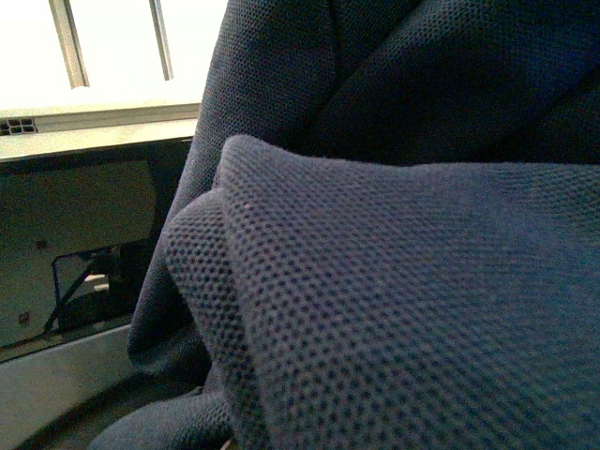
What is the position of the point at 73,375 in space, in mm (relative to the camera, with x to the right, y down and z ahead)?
(-113, 72, 185)

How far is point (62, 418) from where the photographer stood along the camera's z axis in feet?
0.604

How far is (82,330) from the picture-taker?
18.7cm

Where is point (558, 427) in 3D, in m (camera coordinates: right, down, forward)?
(0.044, 0.034, 0.063)

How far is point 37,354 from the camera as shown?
0.585 feet

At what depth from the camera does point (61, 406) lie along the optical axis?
0.183m

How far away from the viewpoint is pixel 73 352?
0.184 metres

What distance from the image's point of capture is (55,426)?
183mm

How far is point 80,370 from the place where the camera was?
0.609ft

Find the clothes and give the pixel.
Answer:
(394, 309)

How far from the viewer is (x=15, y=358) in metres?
0.175

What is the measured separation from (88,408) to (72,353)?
30 millimetres
